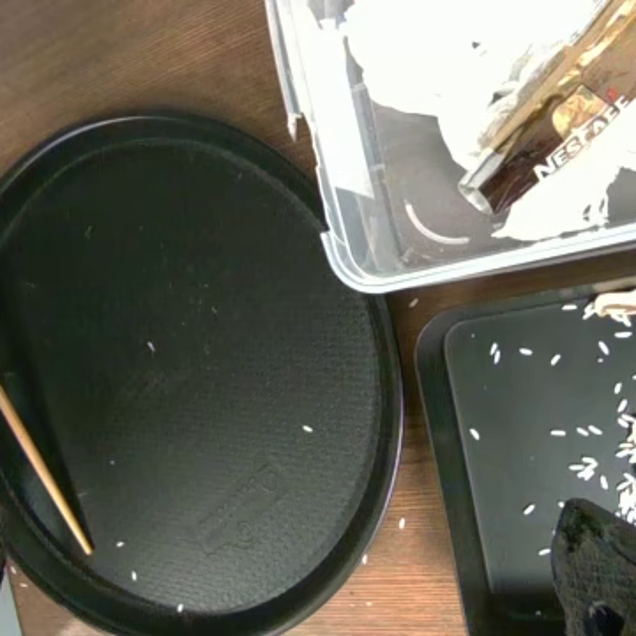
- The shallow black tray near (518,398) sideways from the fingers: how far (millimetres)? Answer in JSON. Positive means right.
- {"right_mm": 127}
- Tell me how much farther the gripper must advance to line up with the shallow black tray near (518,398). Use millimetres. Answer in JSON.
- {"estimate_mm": 187}
